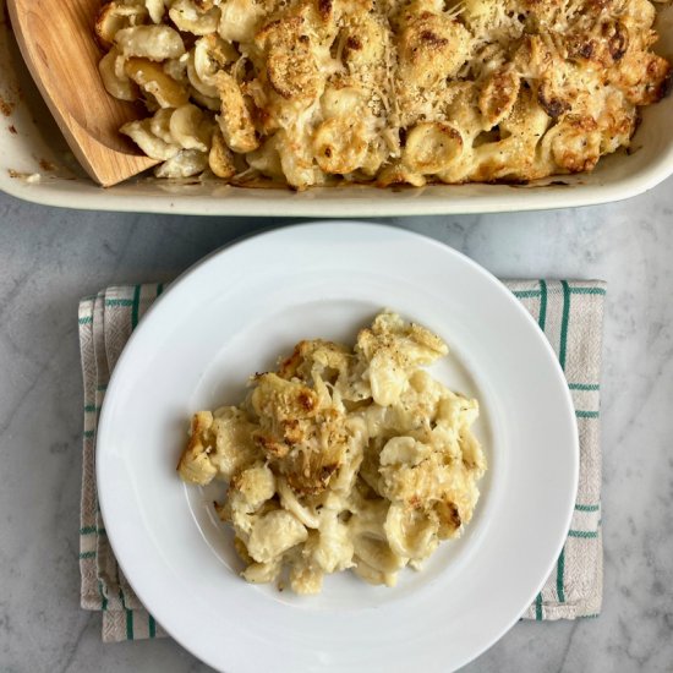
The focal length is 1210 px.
Q: How distant is pixel <69, 110> from the striped kitchen towel at <557, 324>? Write numbers in words.
A: Twenty-eight centimetres.
Q: Guess how far the striped kitchen towel at <557, 324> is from the lens. Write numbers in words.
A: Sixty-seven centimetres.
Q: What distance is pixel <126, 29> from the camera at? Write numbers in words.
A: Fifty-eight centimetres.
Q: Work out how far pixel <69, 110> is from the camera's viewpoint. Write numbers in words.
A: Fifty-nine centimetres.
Q: If I drew a straight line from pixel <126, 29> to pixel <512, 491>, how long would it be? Write numbers in words.
A: Thirty-one centimetres.
